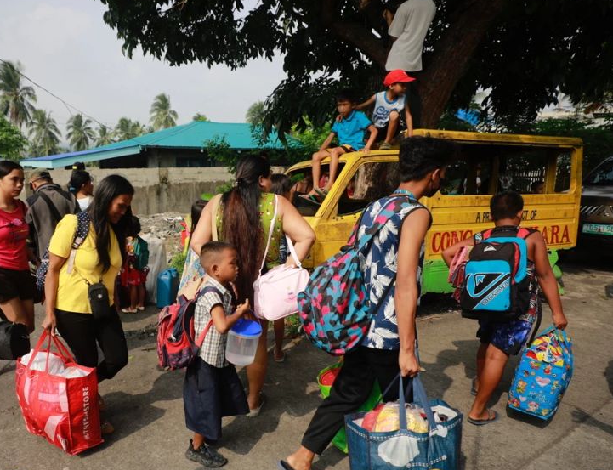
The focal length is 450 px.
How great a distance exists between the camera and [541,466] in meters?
2.69

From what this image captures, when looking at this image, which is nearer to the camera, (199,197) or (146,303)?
(146,303)

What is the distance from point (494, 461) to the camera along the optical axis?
2.72m

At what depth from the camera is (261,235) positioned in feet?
9.35

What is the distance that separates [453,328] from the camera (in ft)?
16.7

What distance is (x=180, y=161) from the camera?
2268 centimetres

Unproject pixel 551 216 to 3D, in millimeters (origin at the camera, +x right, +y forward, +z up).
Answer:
(3222, 6159, 239)

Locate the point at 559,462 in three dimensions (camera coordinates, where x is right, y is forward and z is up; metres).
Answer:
(1.51, 2.73, -1.37)

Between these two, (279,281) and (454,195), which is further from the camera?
(454,195)

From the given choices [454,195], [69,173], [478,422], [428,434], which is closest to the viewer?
[428,434]

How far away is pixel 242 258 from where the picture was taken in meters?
2.82

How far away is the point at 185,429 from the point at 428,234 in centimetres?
335

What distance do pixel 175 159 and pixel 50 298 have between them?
2079cm

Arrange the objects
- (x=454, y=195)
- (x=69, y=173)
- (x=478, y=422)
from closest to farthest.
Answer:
(x=478, y=422) < (x=454, y=195) < (x=69, y=173)

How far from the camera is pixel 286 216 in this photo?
9.63ft

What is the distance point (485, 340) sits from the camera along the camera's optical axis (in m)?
3.20

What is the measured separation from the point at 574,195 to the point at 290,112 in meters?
4.84

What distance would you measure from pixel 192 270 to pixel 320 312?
1.29 meters

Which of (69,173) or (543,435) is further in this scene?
(69,173)

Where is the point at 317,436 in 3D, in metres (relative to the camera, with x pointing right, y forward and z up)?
(0.06, 2.34, -1.07)

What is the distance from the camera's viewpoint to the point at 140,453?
270 cm

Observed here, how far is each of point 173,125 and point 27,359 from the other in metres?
51.9

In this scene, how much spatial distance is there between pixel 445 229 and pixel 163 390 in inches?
137
